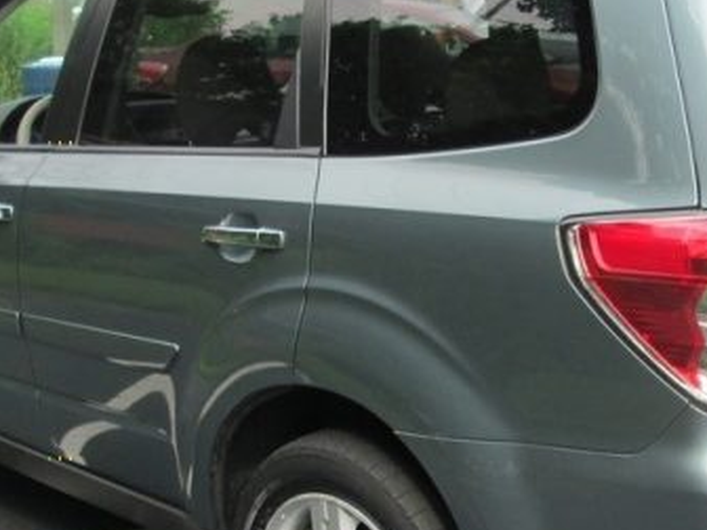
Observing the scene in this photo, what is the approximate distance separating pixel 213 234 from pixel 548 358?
3.17 ft

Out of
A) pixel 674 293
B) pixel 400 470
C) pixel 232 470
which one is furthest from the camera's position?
pixel 232 470

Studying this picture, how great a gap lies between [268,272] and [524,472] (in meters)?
0.79

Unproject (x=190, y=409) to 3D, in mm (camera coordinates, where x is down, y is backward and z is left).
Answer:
(340, -3207, 381)

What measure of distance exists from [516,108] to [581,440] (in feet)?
2.14

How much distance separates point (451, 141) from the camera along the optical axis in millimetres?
2666

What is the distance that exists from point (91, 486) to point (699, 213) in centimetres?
207

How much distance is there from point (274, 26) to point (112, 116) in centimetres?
62

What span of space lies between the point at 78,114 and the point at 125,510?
3.43ft

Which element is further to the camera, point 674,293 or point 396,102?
point 396,102

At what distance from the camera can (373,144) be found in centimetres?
282

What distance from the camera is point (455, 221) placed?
2.54 meters

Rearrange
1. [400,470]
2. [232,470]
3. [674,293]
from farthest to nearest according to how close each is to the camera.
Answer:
1. [232,470]
2. [400,470]
3. [674,293]

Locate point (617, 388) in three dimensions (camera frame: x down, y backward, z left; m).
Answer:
(0.21, -2.29, -0.45)

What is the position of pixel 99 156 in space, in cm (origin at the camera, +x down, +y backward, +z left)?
(-27, -350, 63)

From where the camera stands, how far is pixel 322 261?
9.17ft

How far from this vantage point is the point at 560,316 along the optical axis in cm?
235

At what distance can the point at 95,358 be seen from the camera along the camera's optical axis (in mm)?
3514

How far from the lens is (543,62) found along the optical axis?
255 cm

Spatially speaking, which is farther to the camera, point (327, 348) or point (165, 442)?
point (165, 442)

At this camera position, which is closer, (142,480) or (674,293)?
(674,293)

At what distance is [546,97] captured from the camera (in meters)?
2.52

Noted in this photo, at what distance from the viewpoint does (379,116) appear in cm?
284
